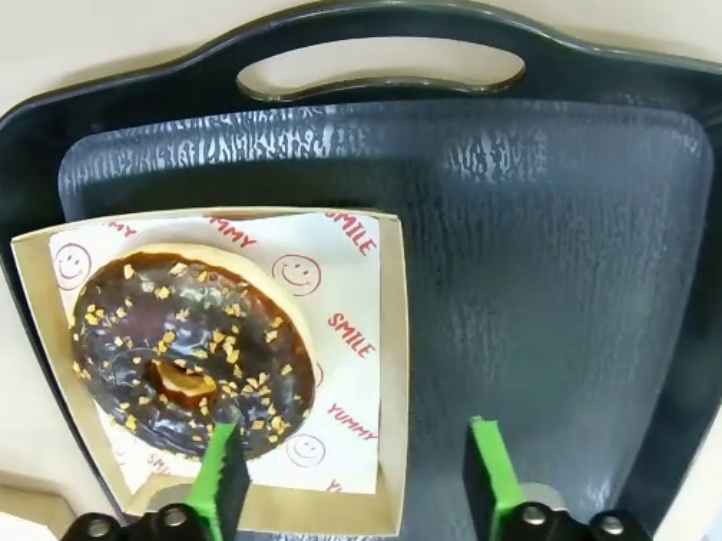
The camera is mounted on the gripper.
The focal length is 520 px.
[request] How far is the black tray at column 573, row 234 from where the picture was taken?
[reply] 17.6 centimeters.
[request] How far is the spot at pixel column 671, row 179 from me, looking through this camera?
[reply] 16.5 centimeters.
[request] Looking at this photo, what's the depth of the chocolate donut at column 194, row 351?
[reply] 15.7 centimeters.
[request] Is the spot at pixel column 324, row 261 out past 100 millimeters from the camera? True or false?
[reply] True.
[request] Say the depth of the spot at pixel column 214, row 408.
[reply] 17.1 centimeters.
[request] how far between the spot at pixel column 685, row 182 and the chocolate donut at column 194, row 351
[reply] 18.3 centimeters.
